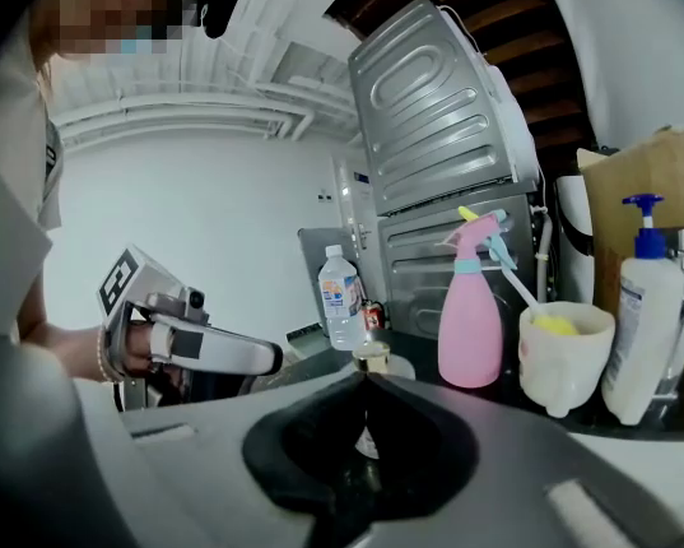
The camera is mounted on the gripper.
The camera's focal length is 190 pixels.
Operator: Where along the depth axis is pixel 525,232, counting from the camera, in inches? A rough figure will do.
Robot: Roughly 13 inches.
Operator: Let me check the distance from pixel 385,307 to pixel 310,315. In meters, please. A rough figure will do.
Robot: Roughly 1.10 meters.
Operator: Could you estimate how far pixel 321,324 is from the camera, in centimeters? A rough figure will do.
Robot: Roughly 193 centimeters.
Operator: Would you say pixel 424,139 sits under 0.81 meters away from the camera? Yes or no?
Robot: Yes.
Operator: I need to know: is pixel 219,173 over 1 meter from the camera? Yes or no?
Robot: Yes.
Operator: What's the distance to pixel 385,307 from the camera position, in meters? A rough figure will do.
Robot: Roughly 1.20 meters.
